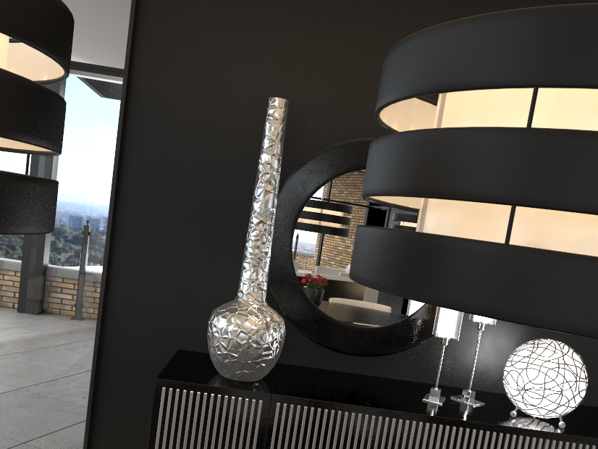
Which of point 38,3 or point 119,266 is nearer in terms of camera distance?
point 38,3

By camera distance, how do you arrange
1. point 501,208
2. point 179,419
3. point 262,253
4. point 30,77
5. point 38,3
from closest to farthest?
1. point 501,208
2. point 38,3
3. point 30,77
4. point 179,419
5. point 262,253

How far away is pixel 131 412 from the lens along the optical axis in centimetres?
314

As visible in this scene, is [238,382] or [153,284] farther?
[153,284]

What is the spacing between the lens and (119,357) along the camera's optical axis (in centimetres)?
313

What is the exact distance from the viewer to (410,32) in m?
3.17

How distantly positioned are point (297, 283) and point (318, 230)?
278mm

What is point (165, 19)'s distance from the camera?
3.13 metres

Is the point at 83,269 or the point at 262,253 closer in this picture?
the point at 262,253

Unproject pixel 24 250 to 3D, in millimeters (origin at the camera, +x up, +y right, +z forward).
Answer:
(-129, -1333, 3107)

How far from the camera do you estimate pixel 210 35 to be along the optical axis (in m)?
3.14

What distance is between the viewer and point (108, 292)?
3130 millimetres

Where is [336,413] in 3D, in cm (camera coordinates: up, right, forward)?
(-78, 15, 257)

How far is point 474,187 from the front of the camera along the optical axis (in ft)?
1.87

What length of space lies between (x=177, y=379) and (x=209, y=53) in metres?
1.54

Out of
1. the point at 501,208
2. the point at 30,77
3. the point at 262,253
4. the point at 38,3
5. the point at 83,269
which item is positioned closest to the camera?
the point at 501,208

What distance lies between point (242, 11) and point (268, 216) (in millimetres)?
1047

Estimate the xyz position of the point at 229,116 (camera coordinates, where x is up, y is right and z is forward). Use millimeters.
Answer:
(508, -335, 3145)

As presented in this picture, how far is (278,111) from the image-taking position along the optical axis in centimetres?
274

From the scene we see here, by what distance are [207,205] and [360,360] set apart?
1.08 m

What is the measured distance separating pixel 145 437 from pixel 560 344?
204 cm

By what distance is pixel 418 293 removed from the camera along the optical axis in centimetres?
60

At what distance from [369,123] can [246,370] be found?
134cm
